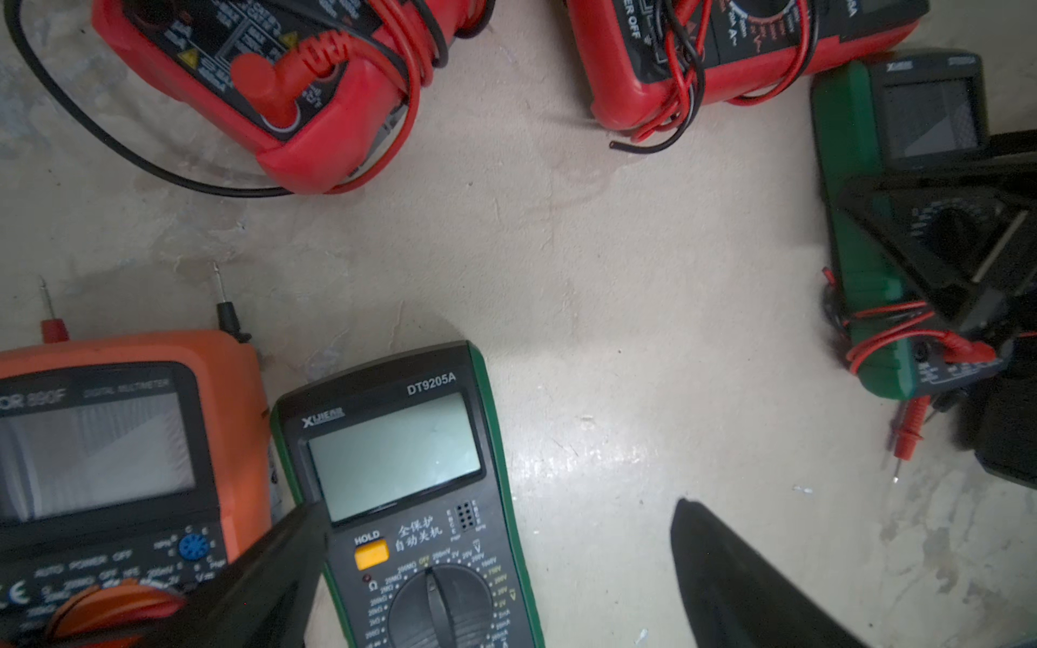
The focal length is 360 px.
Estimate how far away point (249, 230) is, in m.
0.15
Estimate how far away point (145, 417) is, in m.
0.11
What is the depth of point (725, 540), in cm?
7.7
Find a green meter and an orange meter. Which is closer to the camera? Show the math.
Green meter: pixel (404, 494), depth ≈ 14.7 cm
Orange meter: pixel (111, 450), depth ≈ 11.1 cm
Compare the depths: 11.1 < 14.7
Closer to the camera: orange meter
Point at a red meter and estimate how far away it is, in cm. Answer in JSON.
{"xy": [611, 83], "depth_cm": 14.5}
